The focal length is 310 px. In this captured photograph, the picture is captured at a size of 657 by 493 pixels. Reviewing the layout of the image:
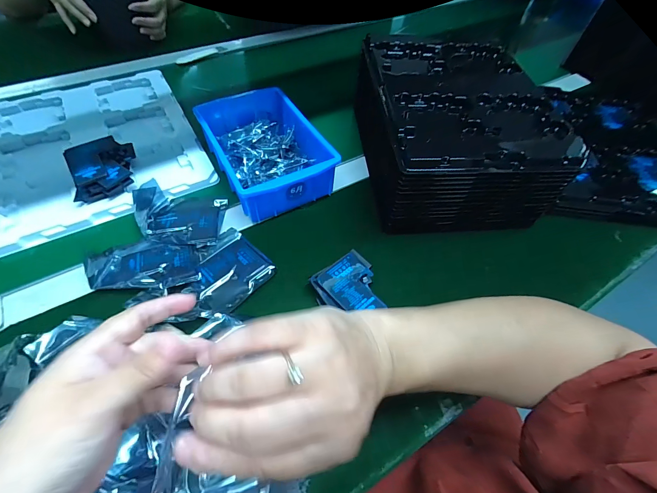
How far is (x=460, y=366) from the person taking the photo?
0.213m

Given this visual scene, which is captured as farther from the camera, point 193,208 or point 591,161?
point 591,161

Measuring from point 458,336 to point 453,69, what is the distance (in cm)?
39.0

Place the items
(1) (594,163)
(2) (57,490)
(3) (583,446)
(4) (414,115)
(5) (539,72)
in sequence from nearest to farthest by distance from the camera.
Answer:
(2) (57,490), (3) (583,446), (4) (414,115), (1) (594,163), (5) (539,72)

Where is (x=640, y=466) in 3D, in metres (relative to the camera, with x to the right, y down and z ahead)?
(0.174, 0.122, 0.172)

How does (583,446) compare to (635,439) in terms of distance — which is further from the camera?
(583,446)

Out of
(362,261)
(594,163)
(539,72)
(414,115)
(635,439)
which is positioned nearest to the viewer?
(635,439)

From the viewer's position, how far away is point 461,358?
0.703ft

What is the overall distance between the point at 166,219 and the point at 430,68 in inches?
16.49

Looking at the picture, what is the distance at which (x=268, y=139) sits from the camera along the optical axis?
0.439 metres

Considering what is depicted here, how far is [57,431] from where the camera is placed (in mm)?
144

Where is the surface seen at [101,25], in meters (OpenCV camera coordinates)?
(-0.446, -0.434, 0.606)

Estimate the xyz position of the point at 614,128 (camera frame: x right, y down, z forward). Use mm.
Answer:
(471, -194, 507)

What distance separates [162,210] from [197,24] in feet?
1.774

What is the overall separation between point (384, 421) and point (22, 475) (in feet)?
0.787

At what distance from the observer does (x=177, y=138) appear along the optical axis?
0.477 m

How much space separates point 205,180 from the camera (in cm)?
43.2

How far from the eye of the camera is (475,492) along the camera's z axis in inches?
9.33

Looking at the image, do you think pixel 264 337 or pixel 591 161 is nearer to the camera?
pixel 264 337

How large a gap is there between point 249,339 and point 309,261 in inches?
9.03

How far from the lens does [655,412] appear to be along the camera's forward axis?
0.626 feet

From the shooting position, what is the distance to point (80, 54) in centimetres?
63.3

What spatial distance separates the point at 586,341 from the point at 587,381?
1.19 inches
